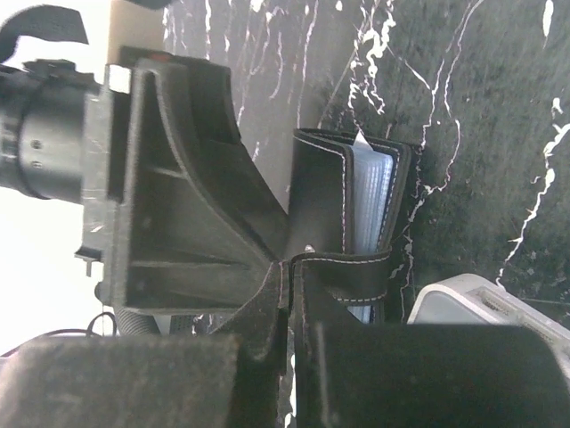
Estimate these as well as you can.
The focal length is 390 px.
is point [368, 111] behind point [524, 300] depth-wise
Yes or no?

yes

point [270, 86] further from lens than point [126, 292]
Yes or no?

yes

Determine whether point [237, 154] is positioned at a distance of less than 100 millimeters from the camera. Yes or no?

no

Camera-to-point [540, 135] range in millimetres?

approximately 124 millimeters

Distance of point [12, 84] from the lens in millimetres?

approximately 169 millimeters

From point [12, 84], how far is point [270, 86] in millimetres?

approximately 138 millimeters

